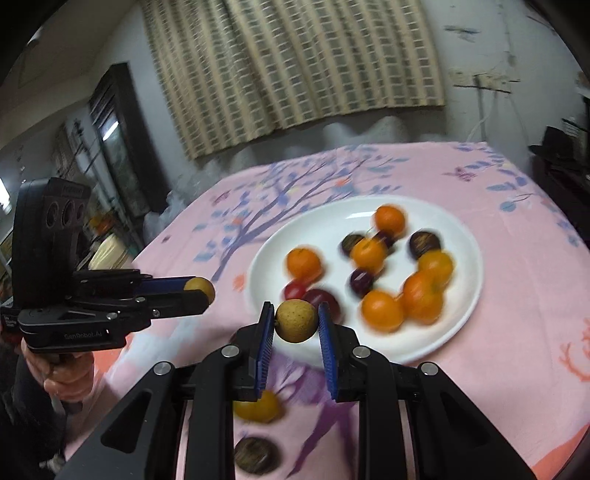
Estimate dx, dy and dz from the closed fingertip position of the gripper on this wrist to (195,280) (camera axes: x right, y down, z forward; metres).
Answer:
(-0.079, -0.014, 0.033)

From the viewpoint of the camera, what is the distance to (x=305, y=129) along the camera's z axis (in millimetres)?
1006

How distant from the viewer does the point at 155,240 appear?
1.757 feet

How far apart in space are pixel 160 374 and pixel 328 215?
0.302 metres

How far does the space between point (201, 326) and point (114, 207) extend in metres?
2.205

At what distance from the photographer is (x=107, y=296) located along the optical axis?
139 millimetres

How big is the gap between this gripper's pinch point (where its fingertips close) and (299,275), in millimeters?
115

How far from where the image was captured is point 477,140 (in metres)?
0.711

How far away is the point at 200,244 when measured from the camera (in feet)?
1.425

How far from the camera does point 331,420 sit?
138 millimetres

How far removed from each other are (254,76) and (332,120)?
42.0 cm

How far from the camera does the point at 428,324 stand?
16.7cm

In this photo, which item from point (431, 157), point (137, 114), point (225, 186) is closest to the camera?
point (431, 157)

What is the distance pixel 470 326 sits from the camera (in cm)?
15.0

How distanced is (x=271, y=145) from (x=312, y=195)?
822mm

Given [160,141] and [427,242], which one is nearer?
[427,242]

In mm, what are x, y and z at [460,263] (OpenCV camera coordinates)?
(171, 13, 191)

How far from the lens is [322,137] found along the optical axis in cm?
101.1

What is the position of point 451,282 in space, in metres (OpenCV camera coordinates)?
(0.157, 0.031, 0.189)

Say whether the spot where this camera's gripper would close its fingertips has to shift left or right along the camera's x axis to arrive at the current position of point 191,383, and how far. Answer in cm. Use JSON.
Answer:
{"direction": "left", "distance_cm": 3.7}

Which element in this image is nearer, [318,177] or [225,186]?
[318,177]

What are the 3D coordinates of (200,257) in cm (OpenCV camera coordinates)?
(-17.7, 1.1, 39.2)

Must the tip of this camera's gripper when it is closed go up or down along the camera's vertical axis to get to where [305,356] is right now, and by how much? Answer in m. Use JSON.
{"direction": "down", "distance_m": 0.040}

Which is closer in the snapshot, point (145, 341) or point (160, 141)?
point (145, 341)

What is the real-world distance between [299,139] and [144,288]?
1.084 meters

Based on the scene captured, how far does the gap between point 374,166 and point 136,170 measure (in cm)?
156.7

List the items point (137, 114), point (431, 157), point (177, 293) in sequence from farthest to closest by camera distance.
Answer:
point (137, 114) > point (431, 157) > point (177, 293)
